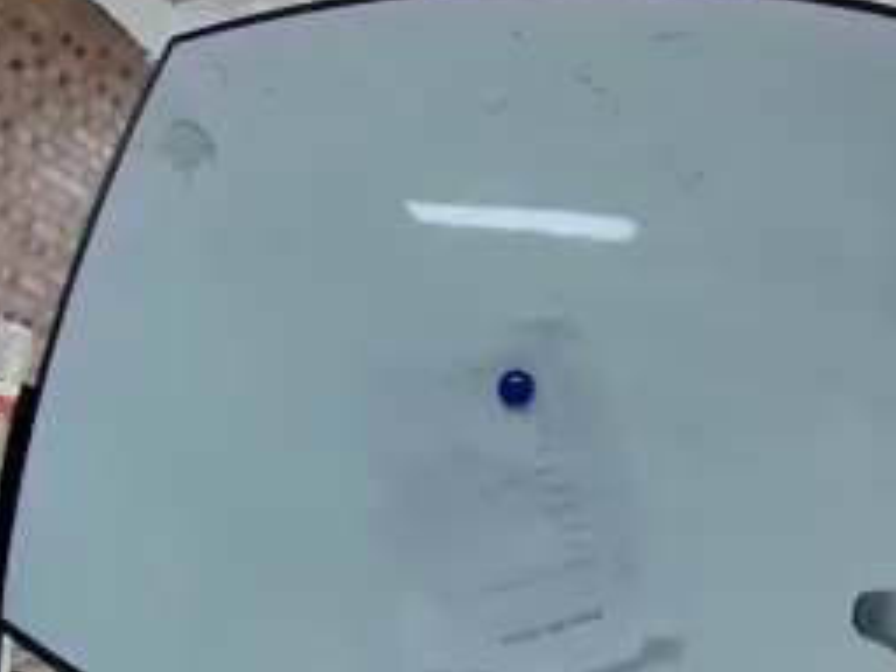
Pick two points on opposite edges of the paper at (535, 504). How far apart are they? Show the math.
True span: about 18.7 cm
Endpoints: (390, 541), (621, 483)
Apparent span = sqrt((621 - 390)^2 + (541 - 483)^2) = 238 px
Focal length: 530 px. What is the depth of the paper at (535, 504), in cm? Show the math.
Distance = focal length * true span / apparent span = 530 * 18.7 / 238 = 41.6 cm
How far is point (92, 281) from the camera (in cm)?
56.3
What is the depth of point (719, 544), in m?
0.355
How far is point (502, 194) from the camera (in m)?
0.443
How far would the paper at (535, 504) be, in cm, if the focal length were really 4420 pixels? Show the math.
Distance = focal length * true span / apparent span = 4420 * 18.7 / 238 = 347.3 cm
